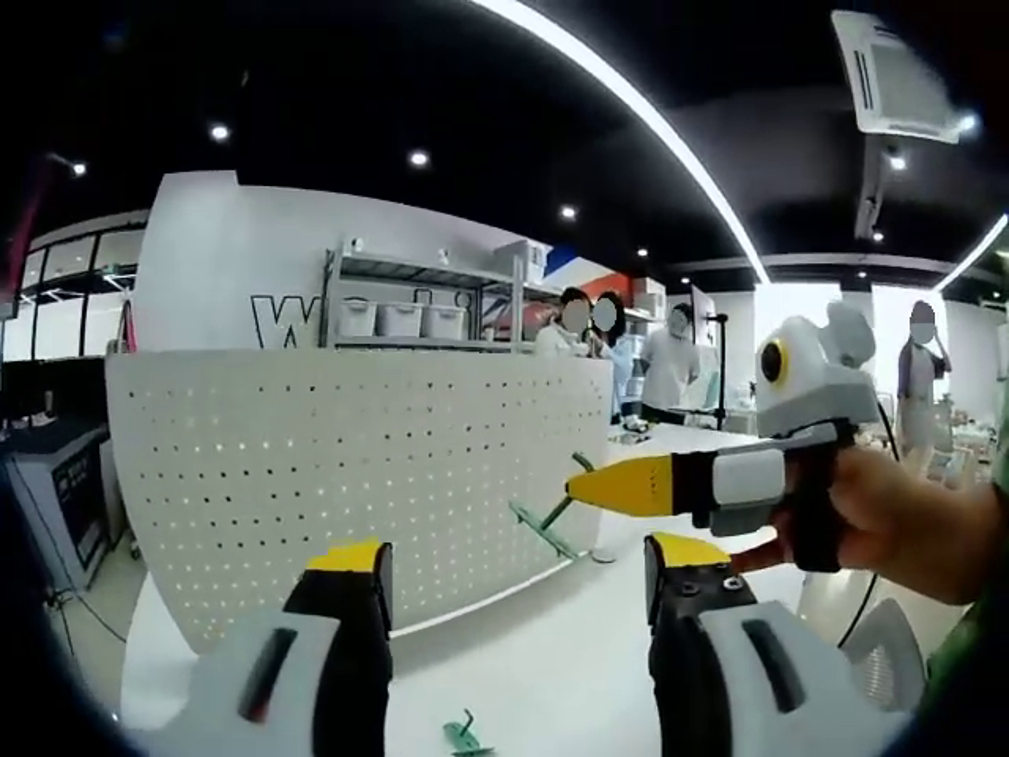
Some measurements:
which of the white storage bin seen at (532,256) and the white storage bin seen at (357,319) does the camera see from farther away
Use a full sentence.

Between the white storage bin seen at (532,256) and the white storage bin seen at (357,319), the more distant from the lens is the white storage bin seen at (532,256).

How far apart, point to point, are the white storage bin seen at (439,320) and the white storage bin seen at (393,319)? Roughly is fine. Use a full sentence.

distance from the white storage bin seen at (439,320) to the white storage bin seen at (393,319) is roughly 342 millimetres

